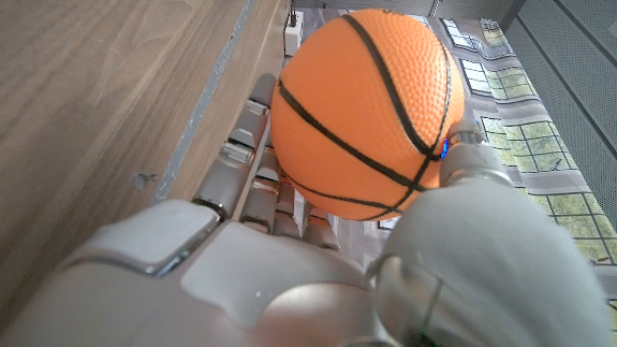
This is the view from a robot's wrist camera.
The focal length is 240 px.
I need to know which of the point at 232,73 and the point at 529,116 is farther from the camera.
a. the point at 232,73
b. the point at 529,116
b.

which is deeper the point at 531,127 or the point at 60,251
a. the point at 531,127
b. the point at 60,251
a.

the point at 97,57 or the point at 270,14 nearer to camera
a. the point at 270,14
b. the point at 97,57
b.

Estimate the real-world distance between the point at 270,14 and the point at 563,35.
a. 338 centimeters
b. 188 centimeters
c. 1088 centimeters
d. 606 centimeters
b.

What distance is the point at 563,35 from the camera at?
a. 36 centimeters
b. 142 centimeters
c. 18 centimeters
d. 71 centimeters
b.

